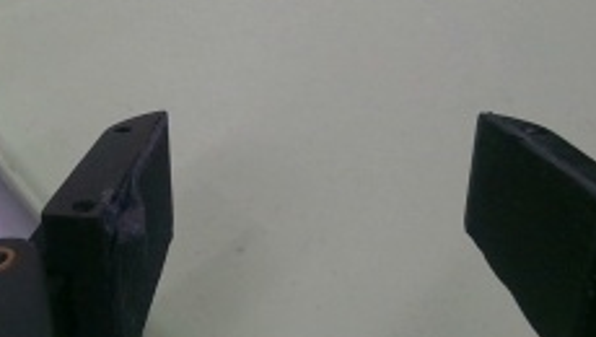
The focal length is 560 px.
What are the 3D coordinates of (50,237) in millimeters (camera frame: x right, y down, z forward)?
(-31, 9, 70)

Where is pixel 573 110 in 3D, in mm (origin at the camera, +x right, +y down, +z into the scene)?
(118, -25, 246)

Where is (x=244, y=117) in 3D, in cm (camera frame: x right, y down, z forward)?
(-1.8, -1.7, 18.3)

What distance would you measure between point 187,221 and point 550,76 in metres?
0.179

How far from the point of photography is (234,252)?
0.159 metres

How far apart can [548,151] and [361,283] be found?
0.091 meters

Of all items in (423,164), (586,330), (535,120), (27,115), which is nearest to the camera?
(586,330)

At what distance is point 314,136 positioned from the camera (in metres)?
0.190

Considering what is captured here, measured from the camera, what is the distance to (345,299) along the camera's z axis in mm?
164

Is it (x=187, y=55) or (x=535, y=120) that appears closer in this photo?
(x=187, y=55)

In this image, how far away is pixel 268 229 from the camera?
16.6 cm

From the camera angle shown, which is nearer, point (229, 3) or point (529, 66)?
point (229, 3)

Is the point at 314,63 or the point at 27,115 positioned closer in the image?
the point at 27,115

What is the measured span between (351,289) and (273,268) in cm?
2.4

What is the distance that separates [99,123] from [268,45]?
0.069 meters

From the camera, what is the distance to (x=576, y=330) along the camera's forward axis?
3.11 inches

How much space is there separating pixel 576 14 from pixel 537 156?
0.775 feet

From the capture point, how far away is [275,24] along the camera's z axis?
209 millimetres

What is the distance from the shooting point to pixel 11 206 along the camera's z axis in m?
0.145

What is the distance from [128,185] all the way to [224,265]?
82mm

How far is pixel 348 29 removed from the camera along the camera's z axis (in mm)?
222

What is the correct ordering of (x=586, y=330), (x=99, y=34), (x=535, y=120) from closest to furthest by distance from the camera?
(x=586, y=330), (x=99, y=34), (x=535, y=120)

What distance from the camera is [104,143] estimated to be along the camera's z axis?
0.090 meters
